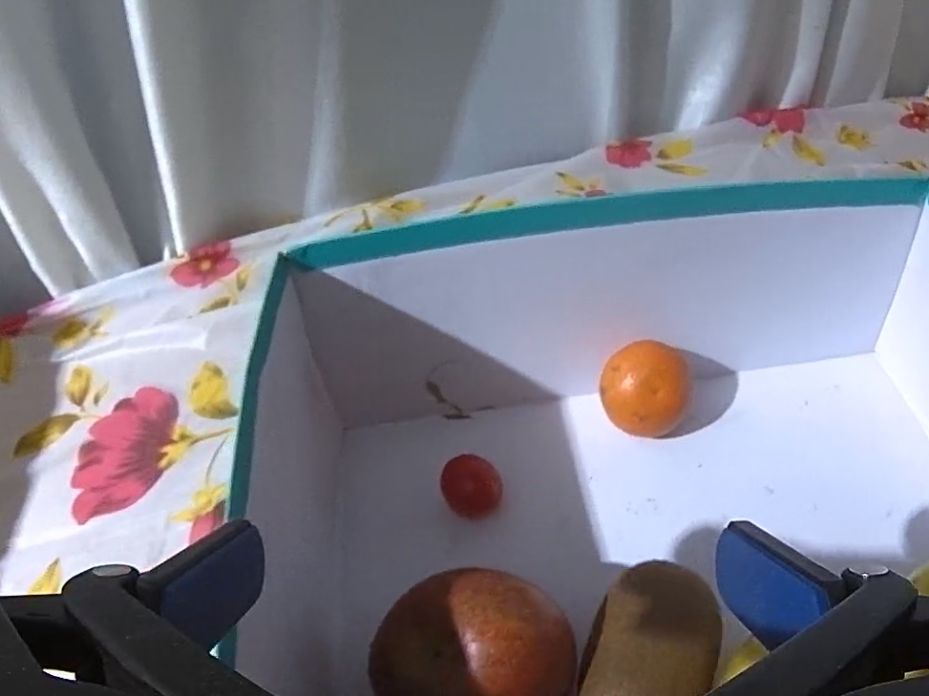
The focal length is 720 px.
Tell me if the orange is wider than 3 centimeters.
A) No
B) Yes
B
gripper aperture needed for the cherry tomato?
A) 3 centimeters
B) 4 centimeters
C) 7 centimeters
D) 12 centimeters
A
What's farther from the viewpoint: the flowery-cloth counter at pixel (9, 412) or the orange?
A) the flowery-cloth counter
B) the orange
A
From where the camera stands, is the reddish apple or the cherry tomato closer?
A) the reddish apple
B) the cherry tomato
A
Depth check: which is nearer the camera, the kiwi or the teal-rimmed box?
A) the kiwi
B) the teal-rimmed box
A
